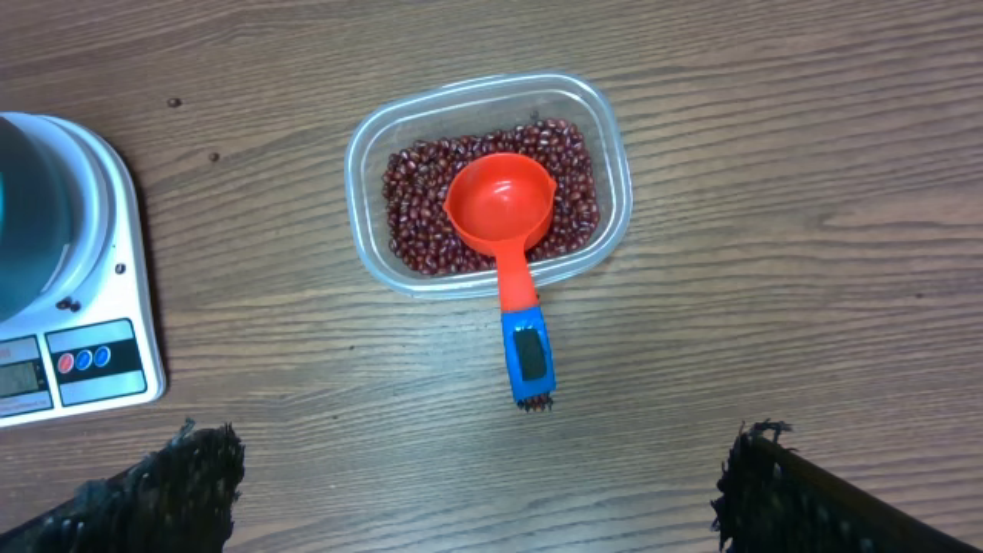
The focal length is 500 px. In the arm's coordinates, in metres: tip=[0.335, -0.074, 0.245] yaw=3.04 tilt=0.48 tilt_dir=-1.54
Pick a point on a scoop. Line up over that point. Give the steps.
Scoop: pixel (503, 189)
Where the gripper would land: (510, 357)
Offset right in the picture ≈ -0.006 m
Offset up in the picture ≈ 0.099 m
Picture right, in the arm's axes = (cos(yaw), sin(yaw)) = (cos(3.04), sin(3.04)) = (-0.995, 0.101)
Picture up, in the arm's axes = (-sin(yaw), cos(yaw)) = (-0.101, -0.995)
Move = offset right × picture right + offset up × picture up = -0.006 × (-0.995, 0.101) + 0.099 × (-0.101, -0.995) = (-0.004, -0.099) m
Target = tip + move = (0.335, -0.074) + (-0.004, -0.099) = (0.331, -0.173) m
Distance to move = √((-0.004)² + (-0.099)²) = 0.099 m
Lined up to begin with (within 0.02 m)? 0.099 ≥ 0.02, so no
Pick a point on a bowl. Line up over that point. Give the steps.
Bowl: pixel (476, 106)
Where the gripper would land: (510, 357)
Offset right in the picture ≈ -0.021 m
Offset up in the picture ≈ 0.143 m
Picture right, in the arm's axes = (cos(yaw), sin(yaw)) = (cos(3.04), sin(3.04)) = (-0.995, 0.101)
Picture up, in the arm's axes = (-sin(yaw), cos(yaw)) = (-0.101, -0.995)
Move = offset right × picture right + offset up × picture up = -0.021 × (-0.995, 0.101) + 0.143 × (-0.101, -0.995) = (0.006, -0.144) m
Target = tip + move = (0.335, -0.074) + (0.006, -0.144) = (0.341, -0.218) m
Distance to move = √(0.006² + (-0.144)²) = 0.144 m
Lined up to begin with (within 0.02 m)? 0.144 ≥ 0.02, so no
